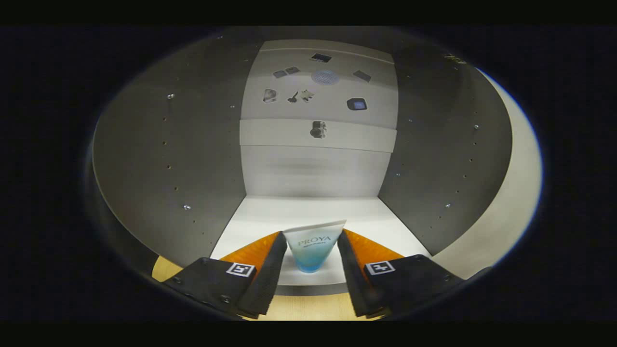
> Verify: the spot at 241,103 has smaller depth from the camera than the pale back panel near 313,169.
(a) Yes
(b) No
(a)
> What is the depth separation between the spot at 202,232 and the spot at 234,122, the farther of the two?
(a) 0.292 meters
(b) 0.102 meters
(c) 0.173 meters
(b)
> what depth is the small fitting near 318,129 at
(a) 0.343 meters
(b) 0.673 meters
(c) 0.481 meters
(a)
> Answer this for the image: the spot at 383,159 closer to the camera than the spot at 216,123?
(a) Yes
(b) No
(b)
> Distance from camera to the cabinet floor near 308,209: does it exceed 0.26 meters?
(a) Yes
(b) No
(a)
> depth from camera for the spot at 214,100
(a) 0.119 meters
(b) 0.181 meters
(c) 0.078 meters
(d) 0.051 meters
(b)
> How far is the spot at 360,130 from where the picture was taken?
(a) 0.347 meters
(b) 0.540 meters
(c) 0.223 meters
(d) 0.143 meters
(a)
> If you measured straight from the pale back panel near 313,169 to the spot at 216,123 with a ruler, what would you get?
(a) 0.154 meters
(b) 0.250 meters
(b)
